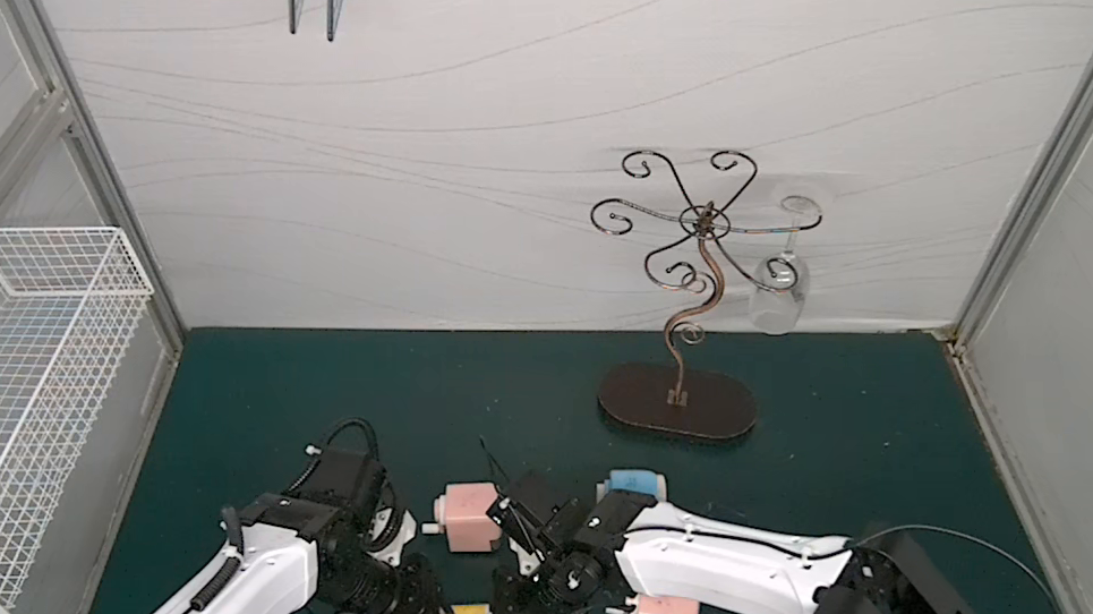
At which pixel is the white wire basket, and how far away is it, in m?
(6, 348), 0.781 m
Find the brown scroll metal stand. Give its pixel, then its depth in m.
(645, 400), 1.136 m
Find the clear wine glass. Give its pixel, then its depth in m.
(773, 297), 1.043 m
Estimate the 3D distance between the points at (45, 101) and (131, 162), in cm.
12.3
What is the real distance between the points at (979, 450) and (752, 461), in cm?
31.1
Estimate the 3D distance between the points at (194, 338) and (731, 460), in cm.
80.4
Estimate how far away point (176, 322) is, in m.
1.224
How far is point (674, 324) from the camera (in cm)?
103.6
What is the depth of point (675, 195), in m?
0.940
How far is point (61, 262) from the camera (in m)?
0.798
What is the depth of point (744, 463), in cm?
110.7
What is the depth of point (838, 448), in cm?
111.7
